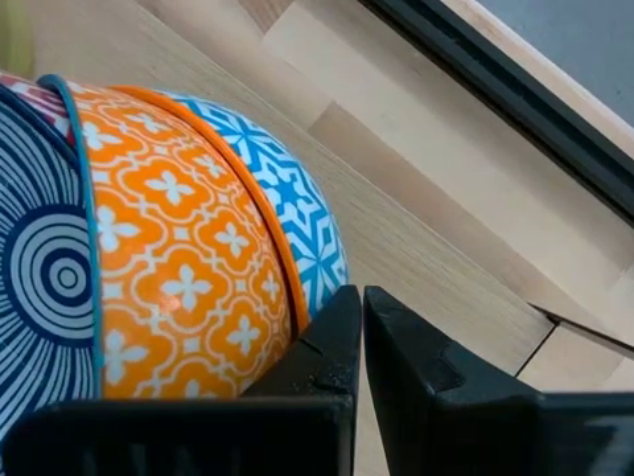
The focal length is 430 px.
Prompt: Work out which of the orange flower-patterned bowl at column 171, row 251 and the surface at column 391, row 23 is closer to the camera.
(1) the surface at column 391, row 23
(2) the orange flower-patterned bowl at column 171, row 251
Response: (2)

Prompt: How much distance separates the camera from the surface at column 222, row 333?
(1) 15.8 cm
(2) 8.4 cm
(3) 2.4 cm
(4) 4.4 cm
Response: (2)

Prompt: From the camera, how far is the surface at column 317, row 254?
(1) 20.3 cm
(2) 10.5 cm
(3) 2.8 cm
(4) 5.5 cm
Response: (2)

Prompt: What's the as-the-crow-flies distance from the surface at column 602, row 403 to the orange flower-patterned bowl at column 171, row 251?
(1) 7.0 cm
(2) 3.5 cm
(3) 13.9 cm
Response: (1)

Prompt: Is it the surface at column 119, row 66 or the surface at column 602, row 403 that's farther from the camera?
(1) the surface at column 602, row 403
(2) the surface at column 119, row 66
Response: (2)

